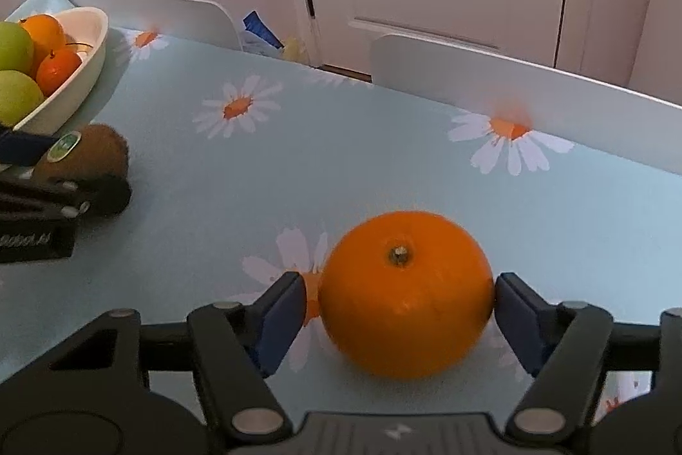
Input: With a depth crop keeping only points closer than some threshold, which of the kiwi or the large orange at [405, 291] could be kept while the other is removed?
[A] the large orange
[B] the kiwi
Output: A
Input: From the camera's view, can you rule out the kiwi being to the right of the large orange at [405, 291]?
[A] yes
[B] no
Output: A
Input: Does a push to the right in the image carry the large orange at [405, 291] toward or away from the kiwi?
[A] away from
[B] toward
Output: A
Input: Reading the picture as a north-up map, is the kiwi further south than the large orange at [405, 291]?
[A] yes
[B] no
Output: B
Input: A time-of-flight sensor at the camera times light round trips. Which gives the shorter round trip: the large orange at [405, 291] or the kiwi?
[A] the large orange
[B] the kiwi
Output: A
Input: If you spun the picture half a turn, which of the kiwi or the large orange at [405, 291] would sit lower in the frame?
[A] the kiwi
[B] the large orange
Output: A
